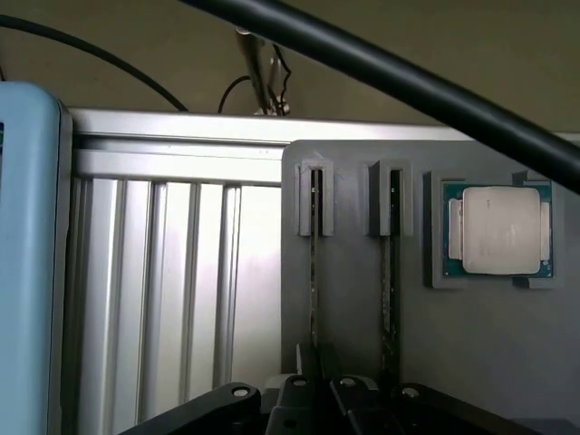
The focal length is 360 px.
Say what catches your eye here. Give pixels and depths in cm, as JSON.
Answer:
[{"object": "processor", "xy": [497, 228], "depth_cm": 17.0}, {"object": "ram", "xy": [314, 273], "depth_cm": 17.6}]

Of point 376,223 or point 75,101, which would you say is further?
point 75,101

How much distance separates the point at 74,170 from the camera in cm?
19.0

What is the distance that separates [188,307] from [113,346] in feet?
0.148

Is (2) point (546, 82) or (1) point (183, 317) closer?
(1) point (183, 317)

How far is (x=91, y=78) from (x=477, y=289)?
122.5cm

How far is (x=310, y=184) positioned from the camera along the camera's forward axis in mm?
161

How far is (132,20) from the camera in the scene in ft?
3.558

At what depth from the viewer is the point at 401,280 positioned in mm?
183

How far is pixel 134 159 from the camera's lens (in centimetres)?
19.2

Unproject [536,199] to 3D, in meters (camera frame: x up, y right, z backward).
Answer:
(0.011, 0.120, -0.171)

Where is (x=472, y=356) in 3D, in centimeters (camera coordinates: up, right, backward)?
(-7.0, 9.5, -18.2)

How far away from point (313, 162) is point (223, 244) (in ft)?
0.225

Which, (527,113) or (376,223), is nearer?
(376,223)

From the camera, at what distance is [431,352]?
0.182m

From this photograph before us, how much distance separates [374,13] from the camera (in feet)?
3.566

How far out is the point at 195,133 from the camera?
0.633 ft

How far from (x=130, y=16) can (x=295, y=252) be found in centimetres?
121.4
